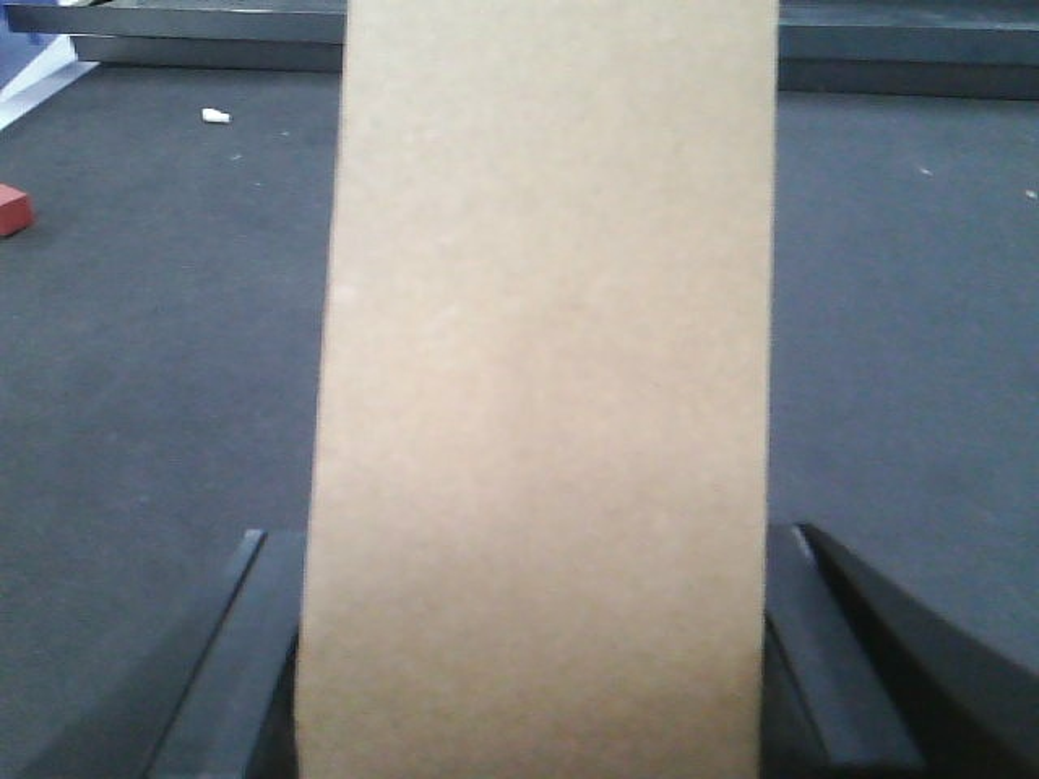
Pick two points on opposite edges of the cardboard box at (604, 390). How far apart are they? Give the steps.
Actual size ≈ 4.8 cm
Edge pixels: (320, 383), (768, 395)
Apparent size = √((768 − 320)² + (395 − 383)²) = 448 px
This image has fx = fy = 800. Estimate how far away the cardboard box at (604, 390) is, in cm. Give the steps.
Distance = focal length × actual size / apparent size = 800 × 4.8 / 448 = 8.6 cm
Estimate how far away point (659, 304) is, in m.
0.086
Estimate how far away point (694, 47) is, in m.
0.090
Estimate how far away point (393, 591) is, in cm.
8.4
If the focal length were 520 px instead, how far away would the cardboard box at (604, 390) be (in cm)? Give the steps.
Distance = focal length × actual size / apparent size = 520 × 4.8 / 448 = 5.6 cm
